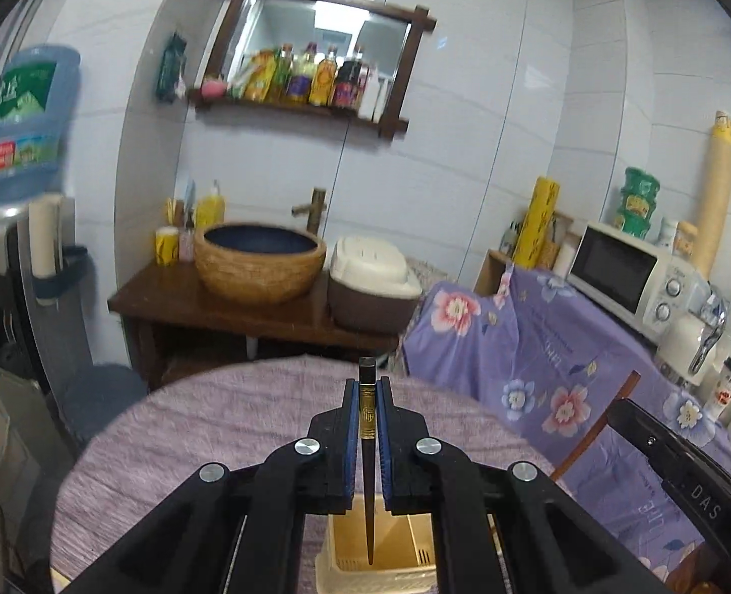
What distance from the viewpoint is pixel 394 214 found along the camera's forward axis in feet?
3.696

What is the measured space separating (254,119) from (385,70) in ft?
1.617

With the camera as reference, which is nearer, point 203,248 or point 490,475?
point 490,475

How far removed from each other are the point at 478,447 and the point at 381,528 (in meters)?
0.308

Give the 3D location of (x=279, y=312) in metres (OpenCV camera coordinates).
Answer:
(-0.216, 0.038, 0.754)

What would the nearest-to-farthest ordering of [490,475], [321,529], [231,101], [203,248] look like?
[490,475], [321,529], [203,248], [231,101]

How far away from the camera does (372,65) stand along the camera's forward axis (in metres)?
0.876

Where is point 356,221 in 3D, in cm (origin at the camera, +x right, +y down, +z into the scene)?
(-3.2, -27.8, 111.3)

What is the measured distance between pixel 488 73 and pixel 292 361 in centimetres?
124.3

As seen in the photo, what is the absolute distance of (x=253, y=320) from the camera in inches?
27.45

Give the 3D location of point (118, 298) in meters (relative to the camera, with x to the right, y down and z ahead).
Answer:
(-0.641, -0.002, 0.613)

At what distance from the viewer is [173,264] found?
0.862m

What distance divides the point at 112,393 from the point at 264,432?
0.604m

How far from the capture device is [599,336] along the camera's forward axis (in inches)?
26.19

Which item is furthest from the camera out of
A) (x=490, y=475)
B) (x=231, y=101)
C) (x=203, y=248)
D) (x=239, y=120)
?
(x=239, y=120)

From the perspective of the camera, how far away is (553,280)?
0.895m

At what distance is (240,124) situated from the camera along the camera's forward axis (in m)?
0.883

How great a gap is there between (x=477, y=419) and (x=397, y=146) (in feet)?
3.021

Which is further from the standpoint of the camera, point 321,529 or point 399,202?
point 399,202

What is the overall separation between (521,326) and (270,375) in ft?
2.730

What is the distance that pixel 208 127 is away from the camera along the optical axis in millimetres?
861

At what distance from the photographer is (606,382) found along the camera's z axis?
589 millimetres

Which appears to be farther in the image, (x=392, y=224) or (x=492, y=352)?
(x=392, y=224)
